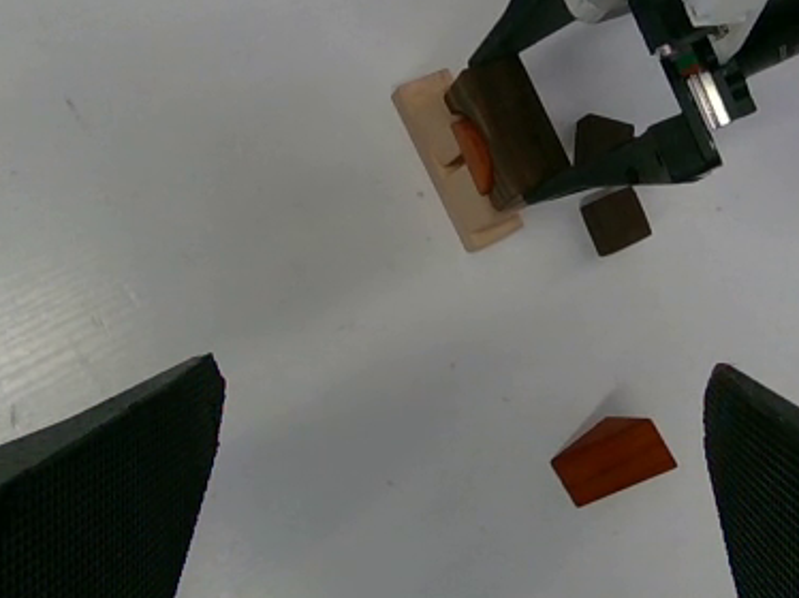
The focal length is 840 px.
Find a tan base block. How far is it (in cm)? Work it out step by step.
Pixel: (419, 99)
Edge pixels: (417, 80), (496, 241)
Size in the image = √((496 - 417)² + (241 - 80)²) = 179 px
Real size ≈ 9.0 cm
Depth = focal length × real size / size in the image = 840 × 9.0 / 179 = 42.2 cm
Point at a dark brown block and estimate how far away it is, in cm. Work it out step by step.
Pixel: (614, 216)
Edge pixels: (588, 232), (644, 210)
Size in the image = √((644 - 588)² + (232 - 210)²) = 60 px
Real size ≈ 3.4 cm
Depth = focal length × real size / size in the image = 840 × 3.4 / 60 = 47.6 cm
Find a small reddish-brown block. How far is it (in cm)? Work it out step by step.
Pixel: (624, 451)
Edge pixels: (559, 477), (658, 435)
Size in the image = √((658 - 559)² + (477 - 435)²) = 108 px
Real size ≈ 5.6 cm
Depth = focal length × real size / size in the image = 840 × 5.6 / 108 = 43.6 cm
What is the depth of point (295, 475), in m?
0.384
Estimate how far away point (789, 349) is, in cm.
50.2
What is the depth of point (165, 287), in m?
0.374
